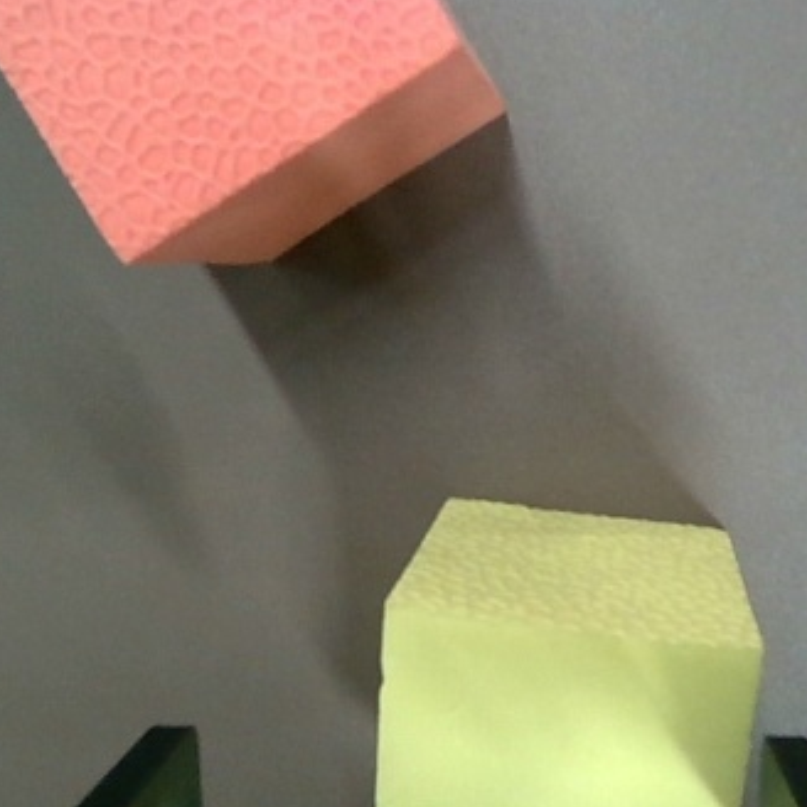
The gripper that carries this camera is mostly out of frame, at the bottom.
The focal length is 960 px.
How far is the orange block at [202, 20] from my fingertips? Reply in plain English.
Measured from the fingertips, the orange block at [202, 20] is 128 millimeters away.
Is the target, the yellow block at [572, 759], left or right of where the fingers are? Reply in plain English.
Horizontally, the yellow block at [572, 759] is offset from the gripper to the right.
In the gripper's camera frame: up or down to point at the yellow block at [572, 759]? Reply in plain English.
In the gripper's camera frame, the direction toward the yellow block at [572, 759] is up.
